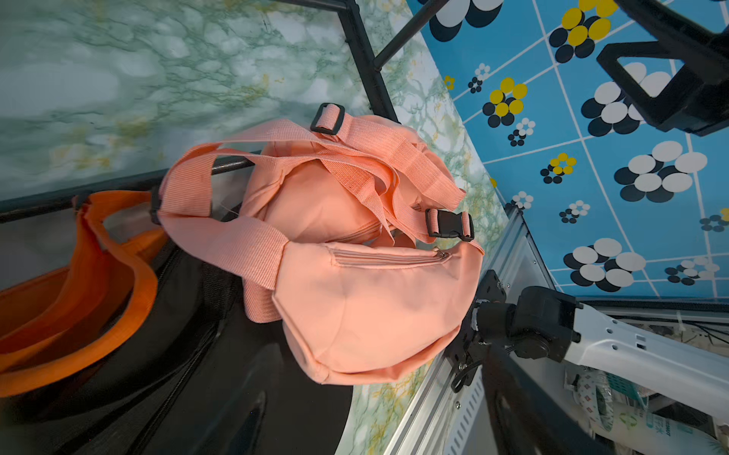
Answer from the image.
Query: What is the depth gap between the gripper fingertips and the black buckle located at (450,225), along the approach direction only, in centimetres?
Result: Around 22.6 cm
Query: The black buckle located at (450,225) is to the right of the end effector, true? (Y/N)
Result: Y
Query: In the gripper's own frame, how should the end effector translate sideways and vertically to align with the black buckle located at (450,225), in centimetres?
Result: 9.5 cm right; 7.2 cm down
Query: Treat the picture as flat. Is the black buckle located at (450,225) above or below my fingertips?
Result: Above
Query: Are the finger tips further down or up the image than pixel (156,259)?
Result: Down
